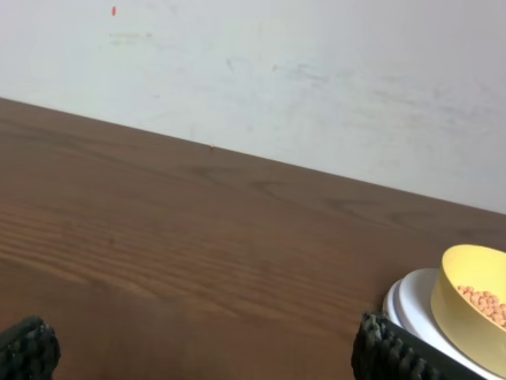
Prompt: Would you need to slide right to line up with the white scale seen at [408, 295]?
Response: yes

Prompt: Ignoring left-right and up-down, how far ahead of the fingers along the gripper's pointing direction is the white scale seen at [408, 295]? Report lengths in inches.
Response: 7.7

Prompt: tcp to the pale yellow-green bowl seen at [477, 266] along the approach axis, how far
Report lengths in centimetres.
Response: 21.1

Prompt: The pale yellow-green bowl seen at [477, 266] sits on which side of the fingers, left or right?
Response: right

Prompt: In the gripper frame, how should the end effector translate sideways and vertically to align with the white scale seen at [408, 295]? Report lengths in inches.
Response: 7.1 right, 5.7 down

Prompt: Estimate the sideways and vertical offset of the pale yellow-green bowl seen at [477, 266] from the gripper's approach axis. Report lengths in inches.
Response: 9.7 right, 4.9 down

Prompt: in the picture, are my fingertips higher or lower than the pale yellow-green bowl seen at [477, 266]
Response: lower

